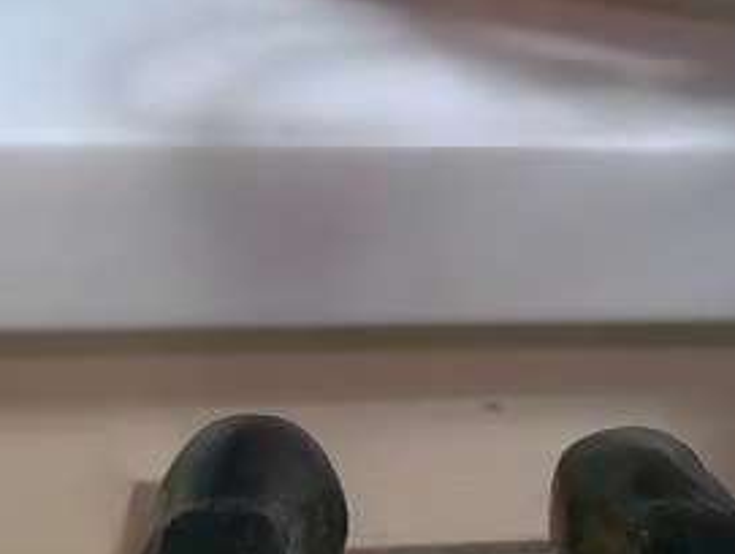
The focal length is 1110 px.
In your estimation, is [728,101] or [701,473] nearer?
[701,473]

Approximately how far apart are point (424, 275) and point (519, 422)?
0.157 ft

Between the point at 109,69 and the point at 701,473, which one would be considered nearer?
the point at 701,473

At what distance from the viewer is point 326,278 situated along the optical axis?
19.6cm

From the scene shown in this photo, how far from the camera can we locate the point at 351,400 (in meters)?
0.220

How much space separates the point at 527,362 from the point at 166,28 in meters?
0.102

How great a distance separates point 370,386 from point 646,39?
9.8cm

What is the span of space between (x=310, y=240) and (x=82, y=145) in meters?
0.041

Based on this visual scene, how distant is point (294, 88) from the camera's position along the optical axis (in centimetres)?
20.7

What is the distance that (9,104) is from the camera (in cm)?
19.2

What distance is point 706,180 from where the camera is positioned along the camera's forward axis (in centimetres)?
19.8

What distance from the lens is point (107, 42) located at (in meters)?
0.222

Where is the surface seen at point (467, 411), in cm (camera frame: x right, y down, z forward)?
(2.0, 2.8, 22.5)

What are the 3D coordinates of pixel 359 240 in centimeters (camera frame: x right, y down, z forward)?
(-0.2, -0.6, 19.3)

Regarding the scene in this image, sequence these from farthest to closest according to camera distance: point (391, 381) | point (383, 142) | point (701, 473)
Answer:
1. point (391, 381)
2. point (383, 142)
3. point (701, 473)

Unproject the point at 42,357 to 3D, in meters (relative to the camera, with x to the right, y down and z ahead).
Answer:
(-0.062, 0.015, 0.206)

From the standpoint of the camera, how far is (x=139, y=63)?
0.699ft

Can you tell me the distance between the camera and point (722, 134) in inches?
7.95

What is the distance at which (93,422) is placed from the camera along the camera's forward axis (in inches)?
8.59

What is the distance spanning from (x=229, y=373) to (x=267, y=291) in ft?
0.081

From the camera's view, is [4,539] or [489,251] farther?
[4,539]

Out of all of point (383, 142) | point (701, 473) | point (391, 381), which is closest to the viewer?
point (701, 473)

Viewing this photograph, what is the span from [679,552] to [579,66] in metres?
0.167
